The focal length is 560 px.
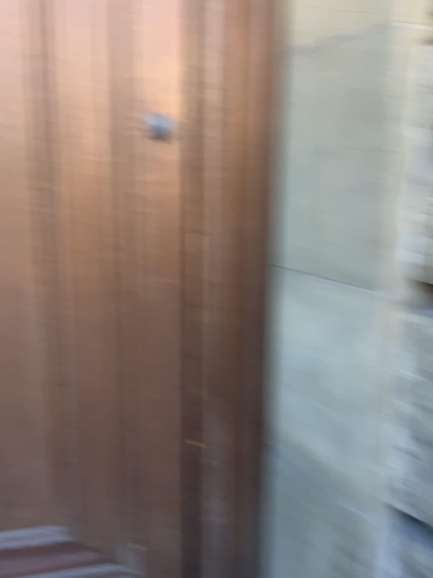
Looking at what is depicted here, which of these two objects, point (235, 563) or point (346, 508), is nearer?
point (346, 508)

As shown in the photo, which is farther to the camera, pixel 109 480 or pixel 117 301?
pixel 109 480

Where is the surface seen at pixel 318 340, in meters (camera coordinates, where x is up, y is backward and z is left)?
(-0.12, -1.33, -0.24)

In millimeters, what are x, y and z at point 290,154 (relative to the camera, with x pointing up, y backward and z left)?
(328, -1354, -180)

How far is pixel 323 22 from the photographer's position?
1207mm

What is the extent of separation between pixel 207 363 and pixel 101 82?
2.37ft

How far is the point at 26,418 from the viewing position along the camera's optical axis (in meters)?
1.38

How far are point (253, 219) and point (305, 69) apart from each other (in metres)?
0.37

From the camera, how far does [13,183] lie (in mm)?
1256

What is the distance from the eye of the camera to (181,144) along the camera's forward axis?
131cm

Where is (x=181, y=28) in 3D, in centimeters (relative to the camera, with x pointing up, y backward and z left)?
(59, -125, 8)

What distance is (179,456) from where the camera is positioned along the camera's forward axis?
1492 millimetres

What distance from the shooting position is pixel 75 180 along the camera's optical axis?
127 centimetres

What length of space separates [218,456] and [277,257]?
1.80 feet

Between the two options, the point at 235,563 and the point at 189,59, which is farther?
the point at 235,563

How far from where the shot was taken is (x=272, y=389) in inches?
59.3

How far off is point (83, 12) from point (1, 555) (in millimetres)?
1322

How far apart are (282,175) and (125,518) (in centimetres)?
99

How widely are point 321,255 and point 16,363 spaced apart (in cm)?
77

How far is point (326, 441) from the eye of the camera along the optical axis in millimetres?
1346

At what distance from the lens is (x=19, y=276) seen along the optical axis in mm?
1301

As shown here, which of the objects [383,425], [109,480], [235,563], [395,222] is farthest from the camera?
[235,563]

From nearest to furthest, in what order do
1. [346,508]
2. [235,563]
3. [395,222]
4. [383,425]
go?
[395,222] < [383,425] < [346,508] < [235,563]
